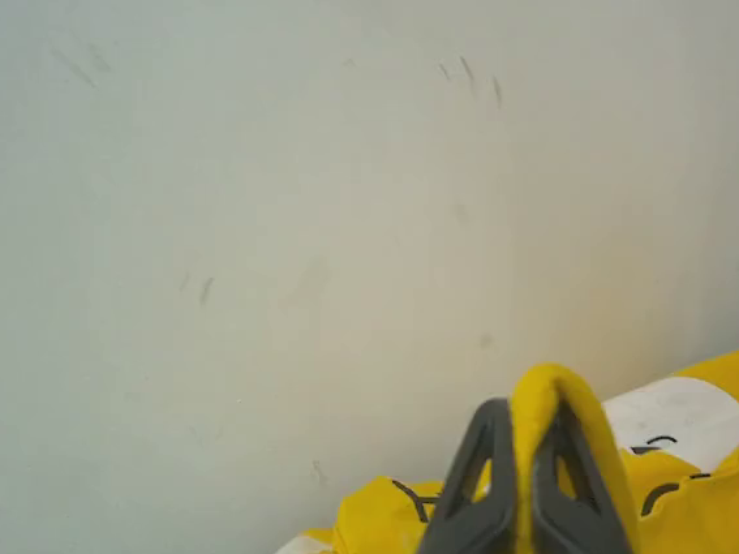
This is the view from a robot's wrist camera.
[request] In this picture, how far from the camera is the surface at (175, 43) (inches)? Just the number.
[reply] 11.8
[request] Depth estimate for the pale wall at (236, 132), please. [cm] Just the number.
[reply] 31.7
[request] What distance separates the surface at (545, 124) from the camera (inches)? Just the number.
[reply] 14.6
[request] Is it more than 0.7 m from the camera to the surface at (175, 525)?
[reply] No
